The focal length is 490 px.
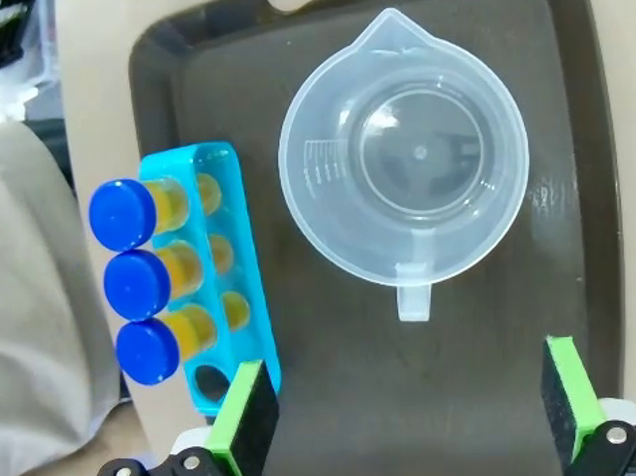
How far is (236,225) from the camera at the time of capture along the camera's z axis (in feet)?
1.004

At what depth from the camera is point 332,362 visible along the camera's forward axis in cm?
33.2

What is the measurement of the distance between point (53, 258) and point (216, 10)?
0.259 metres

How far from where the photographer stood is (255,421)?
0.128 meters

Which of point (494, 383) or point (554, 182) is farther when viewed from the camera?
point (494, 383)

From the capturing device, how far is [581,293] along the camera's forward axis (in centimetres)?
27.6

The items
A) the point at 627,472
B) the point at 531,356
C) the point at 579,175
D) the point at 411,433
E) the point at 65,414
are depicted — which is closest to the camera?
the point at 627,472

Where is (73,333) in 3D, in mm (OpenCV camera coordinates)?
(-224, 87, 405)

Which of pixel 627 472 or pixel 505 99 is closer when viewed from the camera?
pixel 627 472

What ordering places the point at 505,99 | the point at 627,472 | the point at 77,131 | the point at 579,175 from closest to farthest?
1. the point at 627,472
2. the point at 505,99
3. the point at 579,175
4. the point at 77,131

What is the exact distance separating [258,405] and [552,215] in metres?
0.219

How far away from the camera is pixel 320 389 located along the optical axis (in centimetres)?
33.9

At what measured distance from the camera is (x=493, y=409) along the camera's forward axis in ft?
1.011

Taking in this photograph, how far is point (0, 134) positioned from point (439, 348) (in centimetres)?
44.5

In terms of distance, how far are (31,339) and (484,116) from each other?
15.26 inches

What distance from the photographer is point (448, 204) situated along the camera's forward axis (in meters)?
0.288

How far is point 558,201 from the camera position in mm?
269

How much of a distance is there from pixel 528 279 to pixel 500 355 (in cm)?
5.4

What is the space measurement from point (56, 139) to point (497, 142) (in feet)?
1.474

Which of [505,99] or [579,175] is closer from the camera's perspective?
[505,99]

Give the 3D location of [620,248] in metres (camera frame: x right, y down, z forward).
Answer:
(0.170, 0.007, 0.241)

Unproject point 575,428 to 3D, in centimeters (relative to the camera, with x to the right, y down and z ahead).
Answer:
(5.7, 4.4, 9.4)

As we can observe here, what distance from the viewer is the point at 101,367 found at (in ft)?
1.474
